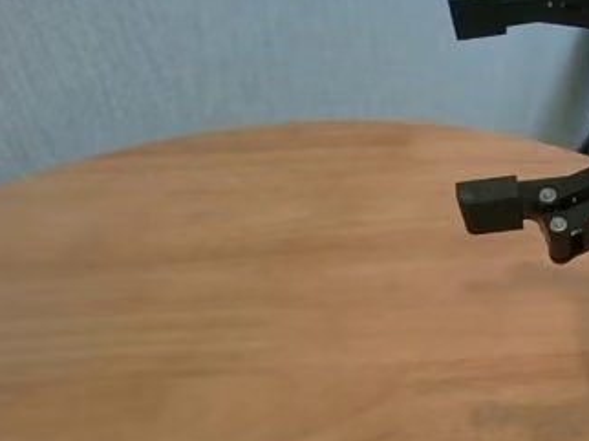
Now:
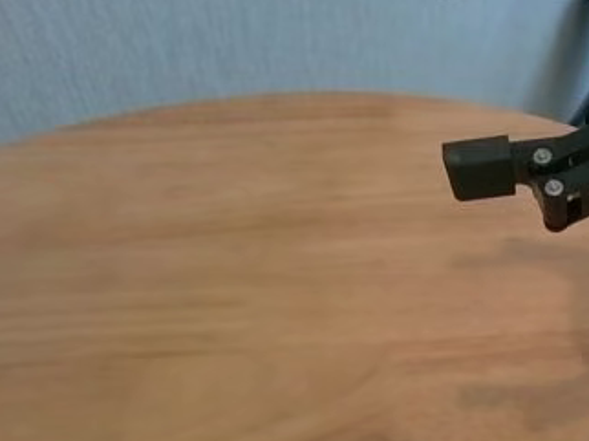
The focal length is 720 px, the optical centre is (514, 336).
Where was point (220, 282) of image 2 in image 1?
[245, 304]
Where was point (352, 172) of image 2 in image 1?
[370, 199]
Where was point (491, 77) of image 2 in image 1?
[505, 100]
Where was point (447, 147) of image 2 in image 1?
[460, 185]
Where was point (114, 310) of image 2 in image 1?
[146, 330]
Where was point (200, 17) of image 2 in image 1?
[226, 47]
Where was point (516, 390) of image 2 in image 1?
[525, 409]
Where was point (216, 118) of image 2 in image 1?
[242, 146]
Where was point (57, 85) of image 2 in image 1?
[92, 114]
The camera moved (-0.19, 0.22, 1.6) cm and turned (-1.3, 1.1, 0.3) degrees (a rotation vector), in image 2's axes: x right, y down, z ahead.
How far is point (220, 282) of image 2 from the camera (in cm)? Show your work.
Match in image 1: (245, 304)
Lens distortion: small
With the camera's turn undone = (245, 304) rotated by (1.3, -1.1, -0.3) degrees = (229, 289)
Disparity in x = 229 - 220 = 9 px, too small to triangulate
Depth ≈ 34.7 cm
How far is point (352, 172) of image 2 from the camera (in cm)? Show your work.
Match in image 1: (370, 199)
Lens distortion: small
With the camera's turn undone = (370, 199) rotated by (1.3, -1.1, -0.3) degrees = (354, 182)
Disparity in y = 182 - 172 = 10 px
Pixels from centre = 182 - 336 = -154 px
Depth = (focal length * move down - pixels from centre * move ahead) / disparity = (720 * 0.22 - (-154) * 1.6) / 10 = (158.4 - (-246.4)) / 10 = 404.8 / 10 = 40.5 cm
